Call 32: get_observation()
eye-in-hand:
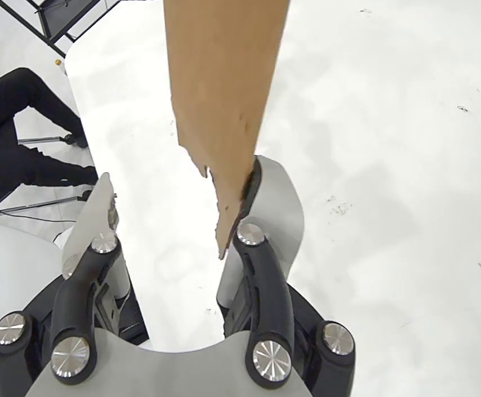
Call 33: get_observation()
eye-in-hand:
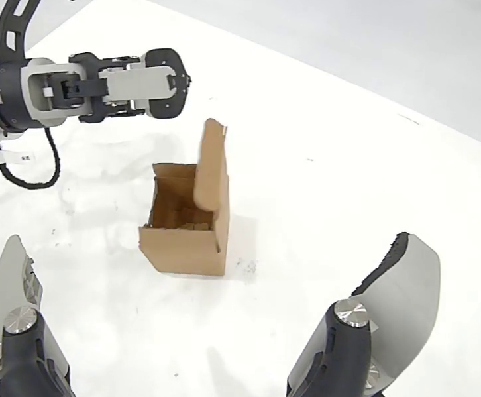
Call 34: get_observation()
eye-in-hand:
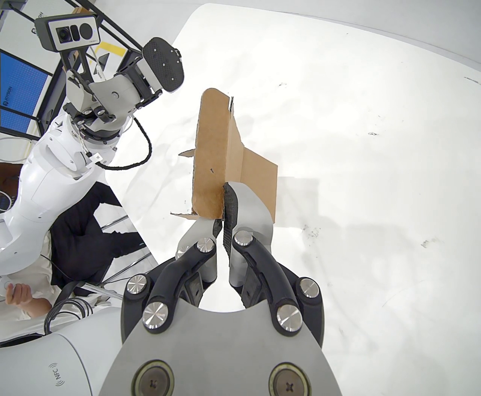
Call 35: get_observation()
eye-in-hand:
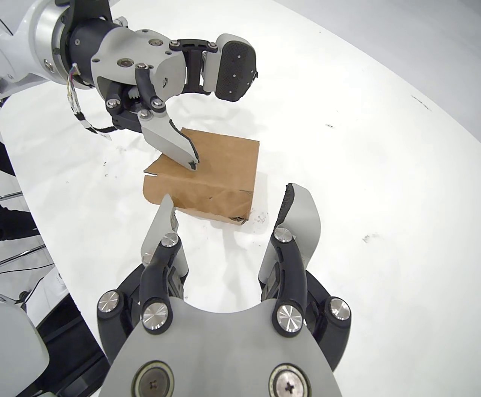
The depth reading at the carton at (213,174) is 13.7 cm.
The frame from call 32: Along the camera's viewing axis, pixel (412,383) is 28.6 cm out.
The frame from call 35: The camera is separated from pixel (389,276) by 20.0 cm.
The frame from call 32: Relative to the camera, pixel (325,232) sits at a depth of 33.2 cm.
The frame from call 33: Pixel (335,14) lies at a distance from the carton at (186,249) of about 173.6 cm.
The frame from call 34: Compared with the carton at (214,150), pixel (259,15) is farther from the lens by 25.1 cm.
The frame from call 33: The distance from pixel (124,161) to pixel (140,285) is 18.5 cm.
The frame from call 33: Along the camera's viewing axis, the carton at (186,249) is 30.4 cm out.
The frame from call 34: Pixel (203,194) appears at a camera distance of 11.0 cm.
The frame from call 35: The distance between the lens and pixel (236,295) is 22.4 cm.
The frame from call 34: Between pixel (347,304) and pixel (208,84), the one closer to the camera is pixel (347,304).
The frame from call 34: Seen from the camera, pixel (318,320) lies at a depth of 6.1 cm.
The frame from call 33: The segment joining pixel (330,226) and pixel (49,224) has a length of 36.4 cm.
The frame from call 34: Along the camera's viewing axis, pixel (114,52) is 221.0 cm out.
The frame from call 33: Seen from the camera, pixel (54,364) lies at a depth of 7.2 cm.
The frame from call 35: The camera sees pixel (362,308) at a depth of 19.9 cm.
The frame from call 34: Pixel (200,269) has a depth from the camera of 8.4 cm.
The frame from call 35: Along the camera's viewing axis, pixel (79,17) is 12.6 cm out.
